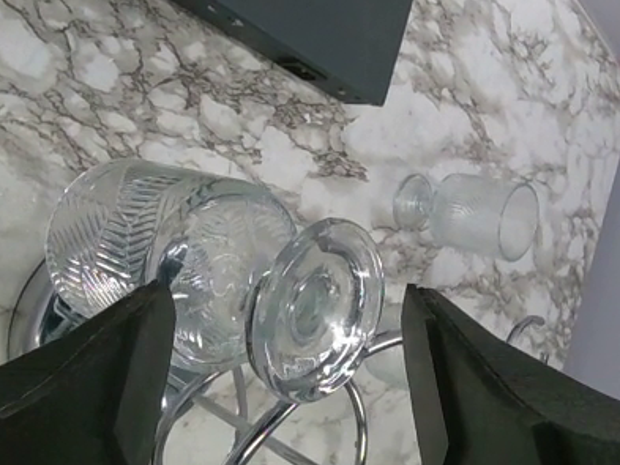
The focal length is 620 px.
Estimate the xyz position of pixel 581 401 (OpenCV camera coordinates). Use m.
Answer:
(0.035, 0.022, 0.079)

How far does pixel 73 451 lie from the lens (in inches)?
3.54

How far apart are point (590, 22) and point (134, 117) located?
0.68 metres

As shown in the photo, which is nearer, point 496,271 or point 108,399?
point 108,399

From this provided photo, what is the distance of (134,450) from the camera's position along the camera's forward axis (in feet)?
0.39

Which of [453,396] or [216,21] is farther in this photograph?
[216,21]

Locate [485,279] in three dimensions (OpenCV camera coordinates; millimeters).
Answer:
(205, 55, 724)

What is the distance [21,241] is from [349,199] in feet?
0.90

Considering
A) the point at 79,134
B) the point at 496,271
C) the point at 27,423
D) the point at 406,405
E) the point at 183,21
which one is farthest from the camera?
the point at 496,271

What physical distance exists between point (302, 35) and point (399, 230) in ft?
0.80

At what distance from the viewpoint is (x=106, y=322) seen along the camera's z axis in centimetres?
11.5

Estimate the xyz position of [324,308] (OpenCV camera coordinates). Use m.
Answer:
(0.004, 0.022, 0.184)

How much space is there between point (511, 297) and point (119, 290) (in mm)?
655

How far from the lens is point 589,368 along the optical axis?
0.94 m

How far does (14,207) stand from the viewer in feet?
1.14

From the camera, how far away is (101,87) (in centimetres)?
36.9

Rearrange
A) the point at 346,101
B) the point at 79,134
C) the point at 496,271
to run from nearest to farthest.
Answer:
the point at 79,134, the point at 346,101, the point at 496,271

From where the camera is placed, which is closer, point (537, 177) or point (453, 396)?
point (453, 396)

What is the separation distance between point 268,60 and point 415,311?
1.147ft

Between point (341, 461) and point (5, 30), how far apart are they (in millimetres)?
463

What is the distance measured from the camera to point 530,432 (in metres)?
0.06

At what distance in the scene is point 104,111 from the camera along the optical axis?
37.2cm

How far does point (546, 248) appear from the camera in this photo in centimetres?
82.7
